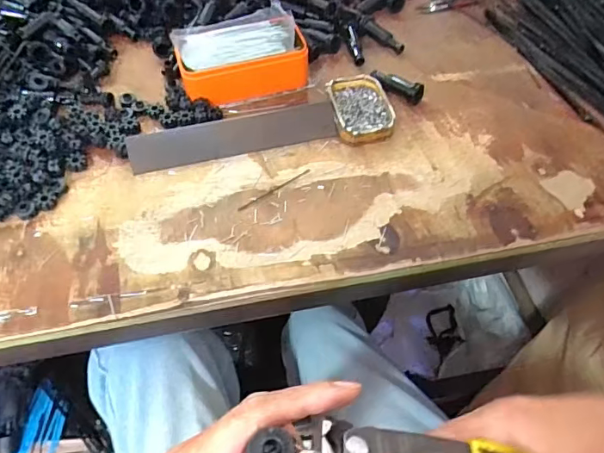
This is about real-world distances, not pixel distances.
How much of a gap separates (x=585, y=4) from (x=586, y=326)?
1.352ft

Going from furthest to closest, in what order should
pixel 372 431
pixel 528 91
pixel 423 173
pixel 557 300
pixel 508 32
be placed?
pixel 557 300, pixel 508 32, pixel 528 91, pixel 423 173, pixel 372 431

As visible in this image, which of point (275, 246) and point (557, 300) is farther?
point (557, 300)

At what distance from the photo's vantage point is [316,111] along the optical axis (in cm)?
52.3

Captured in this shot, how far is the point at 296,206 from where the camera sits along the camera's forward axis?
1.554 feet

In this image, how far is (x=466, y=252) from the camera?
0.440 meters

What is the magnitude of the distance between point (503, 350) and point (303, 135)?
861 millimetres

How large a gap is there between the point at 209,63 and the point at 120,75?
0.142 metres

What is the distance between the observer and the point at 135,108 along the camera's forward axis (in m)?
0.542

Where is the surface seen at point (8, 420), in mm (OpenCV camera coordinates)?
(-512, 338, 834)

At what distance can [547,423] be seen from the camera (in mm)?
213

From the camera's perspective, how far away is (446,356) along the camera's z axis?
121.9 centimetres

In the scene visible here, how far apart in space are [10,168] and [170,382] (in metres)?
0.270

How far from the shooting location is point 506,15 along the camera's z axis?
638 mm

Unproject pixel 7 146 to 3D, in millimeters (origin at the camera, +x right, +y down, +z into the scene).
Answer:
(-308, -83, 500)

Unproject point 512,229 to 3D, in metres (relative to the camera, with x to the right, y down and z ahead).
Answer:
(0.199, 0.003, 0.453)

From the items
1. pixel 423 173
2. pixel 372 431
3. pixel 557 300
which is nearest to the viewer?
pixel 372 431

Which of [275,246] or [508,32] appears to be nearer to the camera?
[275,246]

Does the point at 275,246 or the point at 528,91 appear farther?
the point at 528,91

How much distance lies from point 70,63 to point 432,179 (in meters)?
0.443

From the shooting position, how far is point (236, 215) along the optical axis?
1.538 ft

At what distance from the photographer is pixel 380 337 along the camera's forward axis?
1203mm

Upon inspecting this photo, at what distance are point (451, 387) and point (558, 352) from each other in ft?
1.453
